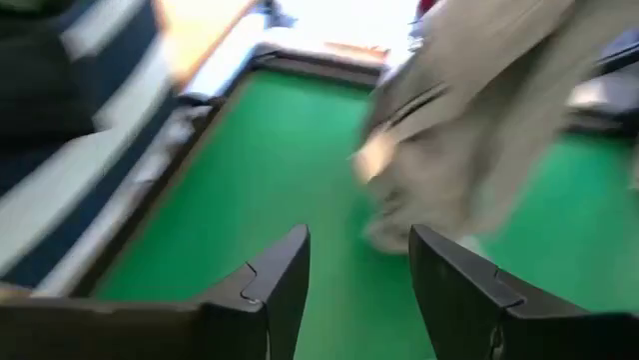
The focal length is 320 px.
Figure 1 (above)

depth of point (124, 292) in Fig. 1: 40.3 cm
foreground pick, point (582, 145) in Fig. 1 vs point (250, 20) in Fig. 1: Point (582, 145) in Fig. 1
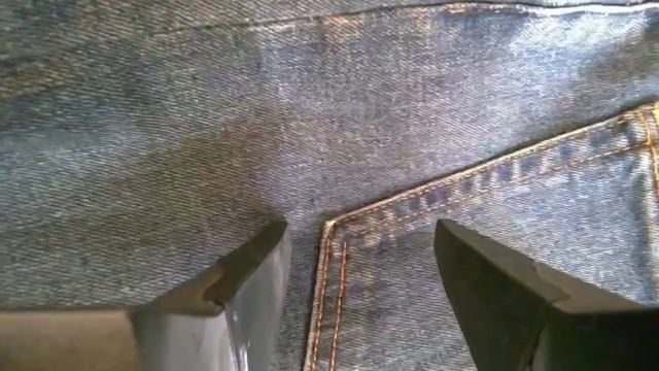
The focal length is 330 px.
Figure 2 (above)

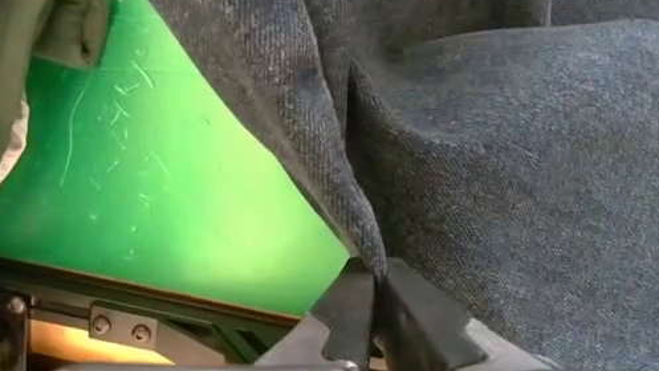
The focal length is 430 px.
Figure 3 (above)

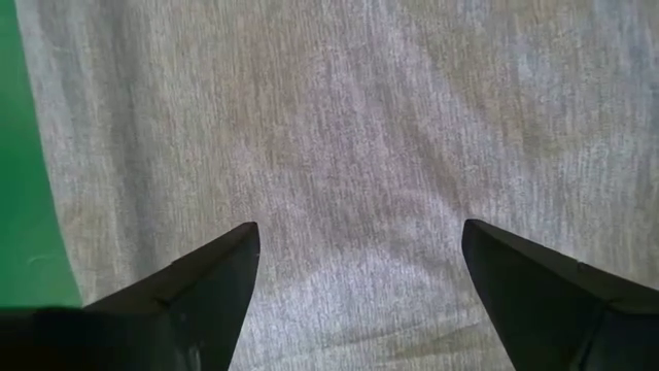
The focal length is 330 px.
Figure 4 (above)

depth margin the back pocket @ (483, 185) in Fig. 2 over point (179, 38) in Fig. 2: 2.4 cm
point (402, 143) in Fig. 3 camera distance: 15.4 cm
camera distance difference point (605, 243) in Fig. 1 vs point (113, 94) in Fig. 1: 10.0 cm
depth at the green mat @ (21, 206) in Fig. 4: 17.3 cm
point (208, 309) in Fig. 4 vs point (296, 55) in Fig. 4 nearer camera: Point (208, 309) in Fig. 4
